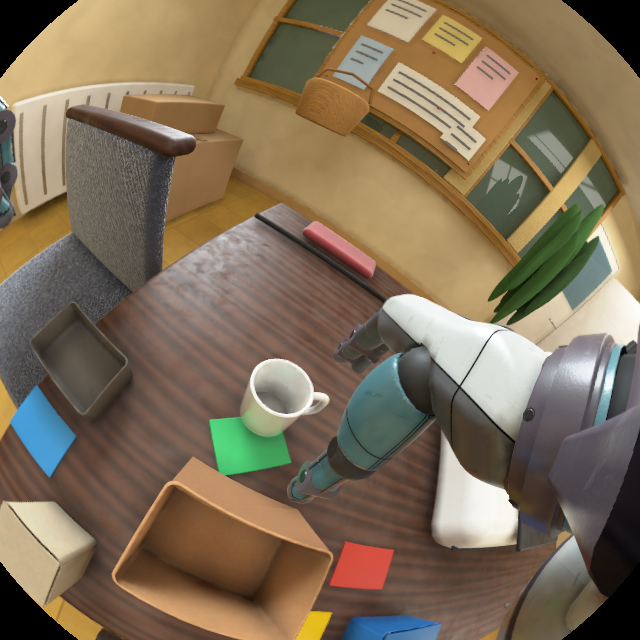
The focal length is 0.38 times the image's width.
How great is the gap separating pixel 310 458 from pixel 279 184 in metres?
2.649

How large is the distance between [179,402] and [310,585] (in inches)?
10.83

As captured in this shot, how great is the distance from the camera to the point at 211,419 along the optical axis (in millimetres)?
289

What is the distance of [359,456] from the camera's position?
99 mm

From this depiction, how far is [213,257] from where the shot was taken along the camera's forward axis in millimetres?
471

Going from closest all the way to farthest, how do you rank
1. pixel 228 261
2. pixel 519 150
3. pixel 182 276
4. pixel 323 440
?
pixel 323 440, pixel 182 276, pixel 228 261, pixel 519 150

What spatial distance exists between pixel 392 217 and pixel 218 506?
250.2 cm

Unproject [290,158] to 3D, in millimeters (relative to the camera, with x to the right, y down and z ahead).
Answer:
(-305, -1672, 2105)

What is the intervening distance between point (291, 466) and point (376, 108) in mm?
2273

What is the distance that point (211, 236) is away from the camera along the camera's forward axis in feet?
5.227

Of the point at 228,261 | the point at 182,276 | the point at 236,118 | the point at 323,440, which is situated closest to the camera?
the point at 323,440

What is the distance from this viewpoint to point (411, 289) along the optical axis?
2551mm

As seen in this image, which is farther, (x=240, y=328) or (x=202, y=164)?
(x=202, y=164)

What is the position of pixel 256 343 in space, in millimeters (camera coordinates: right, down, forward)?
(-109, 40, 403)

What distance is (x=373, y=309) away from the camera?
63.6cm

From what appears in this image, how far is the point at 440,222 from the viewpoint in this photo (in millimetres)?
2050

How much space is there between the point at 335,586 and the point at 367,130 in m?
2.545

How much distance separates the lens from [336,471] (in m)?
0.108

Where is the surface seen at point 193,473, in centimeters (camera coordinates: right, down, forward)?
(-12.5, 15.1, 18.2)

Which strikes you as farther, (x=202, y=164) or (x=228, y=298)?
(x=202, y=164)

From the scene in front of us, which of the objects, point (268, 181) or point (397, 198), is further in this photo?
point (268, 181)

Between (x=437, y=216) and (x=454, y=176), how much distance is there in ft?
1.519

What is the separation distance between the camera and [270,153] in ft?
6.940
